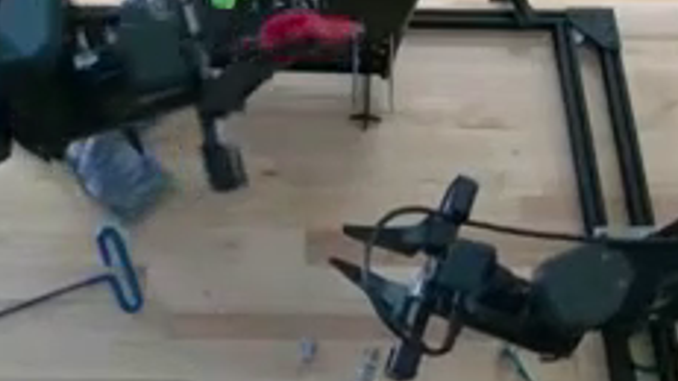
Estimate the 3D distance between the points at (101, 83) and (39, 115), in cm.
4.8
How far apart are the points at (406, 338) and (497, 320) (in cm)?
7.7
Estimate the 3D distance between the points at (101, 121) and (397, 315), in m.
0.305
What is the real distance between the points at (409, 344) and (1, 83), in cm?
39.4
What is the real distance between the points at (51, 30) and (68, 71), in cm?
3.7
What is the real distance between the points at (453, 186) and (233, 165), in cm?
26.9
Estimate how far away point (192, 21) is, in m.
0.636
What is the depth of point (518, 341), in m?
0.777
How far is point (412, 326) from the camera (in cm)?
78.7
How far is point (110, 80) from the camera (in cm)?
62.4
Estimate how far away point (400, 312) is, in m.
0.766
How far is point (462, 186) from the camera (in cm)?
79.6
